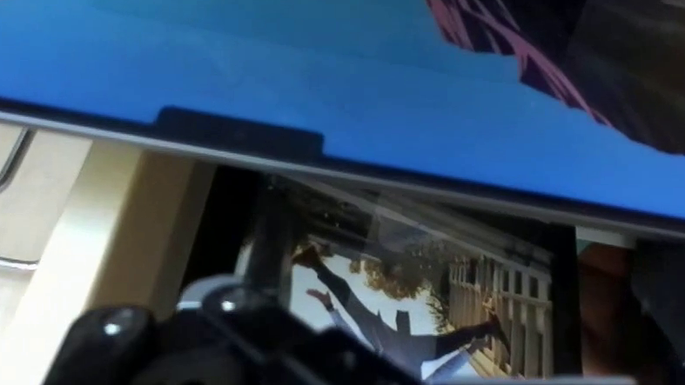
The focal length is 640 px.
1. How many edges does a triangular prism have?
Nine edges
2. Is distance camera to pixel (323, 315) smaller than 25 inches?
Yes
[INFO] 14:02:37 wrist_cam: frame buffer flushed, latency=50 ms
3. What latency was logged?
The logged latency was 50 ms.
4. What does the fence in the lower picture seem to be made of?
Possibly painted wood
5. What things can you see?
A large screen with a notch and a blue background, a picture of a person with legs spread beside a pale fence, and blurry dark shiny parts in front.
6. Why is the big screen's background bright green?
It isn't green; the background on the big screen is blue.
